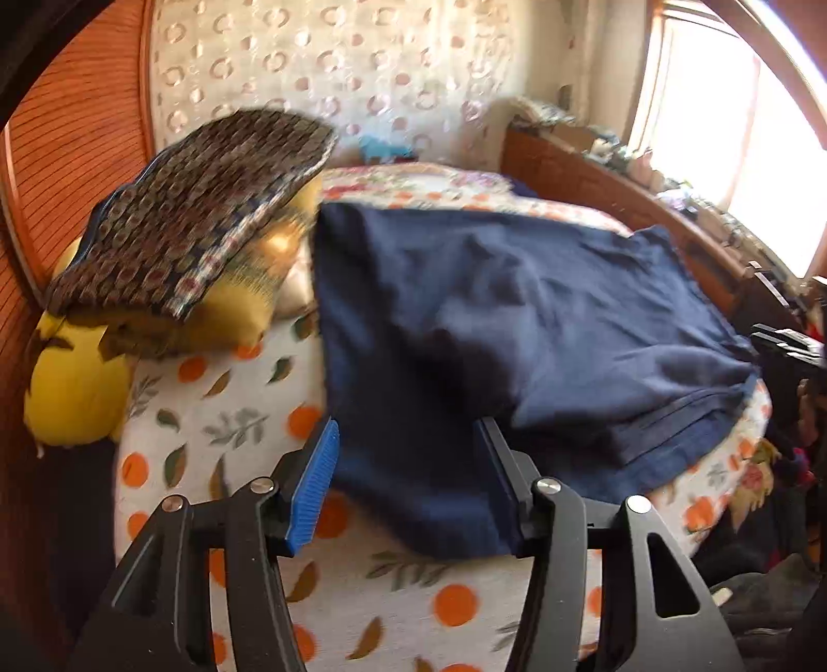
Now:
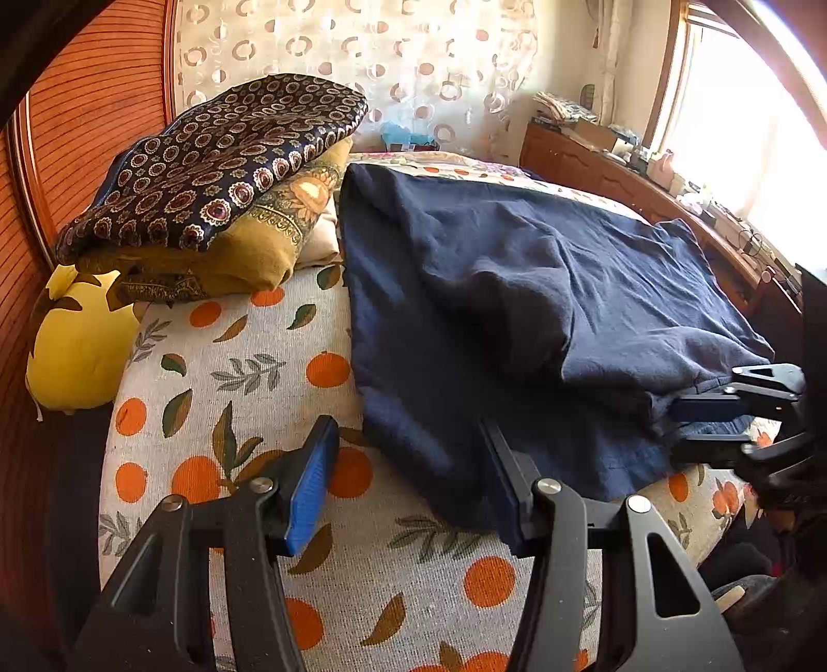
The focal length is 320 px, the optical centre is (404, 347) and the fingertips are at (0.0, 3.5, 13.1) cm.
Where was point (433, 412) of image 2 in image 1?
[403, 459]
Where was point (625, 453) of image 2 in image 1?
[589, 483]
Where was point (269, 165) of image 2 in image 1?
[237, 226]
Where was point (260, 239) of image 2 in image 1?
[234, 303]
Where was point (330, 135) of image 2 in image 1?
[296, 181]
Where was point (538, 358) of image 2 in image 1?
[494, 409]
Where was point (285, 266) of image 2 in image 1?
[260, 327]
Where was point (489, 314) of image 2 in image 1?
[450, 365]
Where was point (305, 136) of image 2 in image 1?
[272, 187]
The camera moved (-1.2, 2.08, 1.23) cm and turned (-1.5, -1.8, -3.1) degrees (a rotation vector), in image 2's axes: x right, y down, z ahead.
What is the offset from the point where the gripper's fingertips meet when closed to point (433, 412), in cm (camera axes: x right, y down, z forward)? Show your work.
Match in image 1: (403, 459)
Lens distortion: too large to triangulate
Depth by eye ~ 12.9 cm
Right of the camera = (x - centre x) * depth / focal length = (433 - 404) * 12.9 / 320 = 1.2 cm
Down from the camera = (y - centre y) * depth / focal length = (412 - 347) * 12.9 / 320 = 2.6 cm
From the fingertips = (right, down, depth) - fingertips = (1.2, 2.6, 12.9) - (0.0, 3.5, 13.1) = (1.2, -0.9, -0.2) cm
Is that point where the fingertips would close? yes
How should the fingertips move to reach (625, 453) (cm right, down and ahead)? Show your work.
Match in image 1: (589, 483)
Lens distortion: too large to triangulate
Depth by eye ~ 12.2 cm
Right of the camera ~ 10.7 cm
Down from the camera ~ 5.1 cm
From the fingertips = (right, down, depth) - fingertips = (10.7, 5.1, 12.2) - (0.0, 3.5, 13.1) = (10.7, 1.6, -0.9) cm
Is that point where the fingertips would close? no
